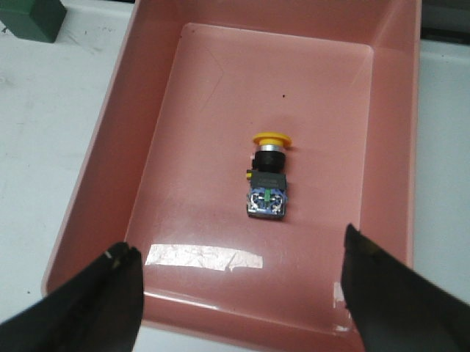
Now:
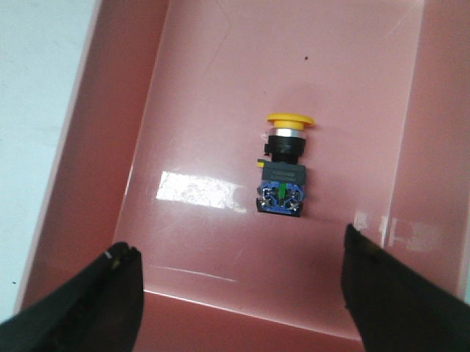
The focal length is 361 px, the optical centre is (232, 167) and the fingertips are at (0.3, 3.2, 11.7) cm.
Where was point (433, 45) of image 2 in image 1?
[383, 86]
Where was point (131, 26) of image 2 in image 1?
[146, 71]
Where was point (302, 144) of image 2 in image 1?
[282, 158]
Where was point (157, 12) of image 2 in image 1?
[165, 65]
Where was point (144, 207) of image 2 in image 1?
[150, 219]
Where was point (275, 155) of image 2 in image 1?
[261, 167]
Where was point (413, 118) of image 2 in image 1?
[372, 140]
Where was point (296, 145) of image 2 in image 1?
[278, 158]
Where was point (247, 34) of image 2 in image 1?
[236, 80]
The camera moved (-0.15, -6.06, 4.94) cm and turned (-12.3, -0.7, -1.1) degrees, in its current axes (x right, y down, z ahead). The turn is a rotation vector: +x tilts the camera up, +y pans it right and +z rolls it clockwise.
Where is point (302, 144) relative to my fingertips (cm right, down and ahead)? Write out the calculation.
Same point in image 1: (282, 158)
Lens distortion: small
Corrected for the turn = (282, 158) rotated by (12.3, 0.7, 1.1) degrees = (289, 80)
Shift in y = 80 - 144 = -64 px
Pixels from centre = 80 - 167 = -87 px
Depth = (focal length * move down - pixels from centre * move ahead) / shift = (361 * (-6.06) - (-87) * 4.94) / (-64) = (-2187.66 - (-429.78)) / (-64) = -1757.88 / (-64) = 27.5 cm
Right of the camera = (x - centre x) * depth / focal length = (302 - 232) * 27.5 / 361 = 5.3 cm
Down from the camera = (y - centre y) * depth / focal length = (144 - 167) * 27.5 / 361 = -1.8 cm
From the fingertips = (right, down, depth) - fingertips = (5.3, -1.8, 27.5) - (0.3, 3.2, 11.7) = (5.0, -5.0, 15.8) cm
Between the fingers? no
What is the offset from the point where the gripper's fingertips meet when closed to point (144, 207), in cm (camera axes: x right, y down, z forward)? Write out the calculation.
Same point in image 1: (150, 219)
Lens distortion: small
Corrected for the turn = (150, 219) rotated by (12.3, 0.7, 1.1) degrees = (155, 140)
Shift in y = 140 - 207 = -67 px
Pixels from centre = 140 - 167 = -27 px
Depth = (focal length * move down - pixels from centre * move ahead) / shift = (361 * (-6.06) - (-27) * 4.94) / (-67) = (-2187.66 - (-133.38)) / (-67) = -2054.28 / (-67) = 30.7 cm
Right of the camera = (x - centre x) * depth / focal length = (144 - 232) * 30.7 / 361 = -7.5 cm
Down from the camera = (y - centre y) * depth / focal length = (207 - 167) * 30.7 / 361 = 3.4 cm
From the fingertips = (right, down, depth) - fingertips = (-7.5, 3.4, 30.7) - (0.3, 3.2, 11.7) = (-7.8, 0.2, 19.0) cm
Between the fingers? no
